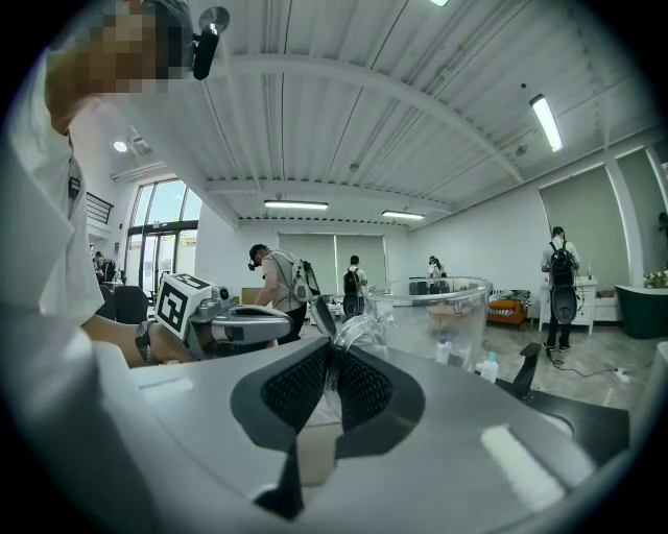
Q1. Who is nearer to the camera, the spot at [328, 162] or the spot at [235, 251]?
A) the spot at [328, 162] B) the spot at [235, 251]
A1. A

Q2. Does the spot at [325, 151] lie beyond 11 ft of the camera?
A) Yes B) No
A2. B

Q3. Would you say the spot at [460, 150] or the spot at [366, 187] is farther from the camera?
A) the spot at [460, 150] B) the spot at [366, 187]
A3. B

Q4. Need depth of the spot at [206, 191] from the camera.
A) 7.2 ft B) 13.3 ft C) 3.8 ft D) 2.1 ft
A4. A

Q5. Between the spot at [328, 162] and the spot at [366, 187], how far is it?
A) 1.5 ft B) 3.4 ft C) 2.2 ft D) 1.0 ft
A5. B

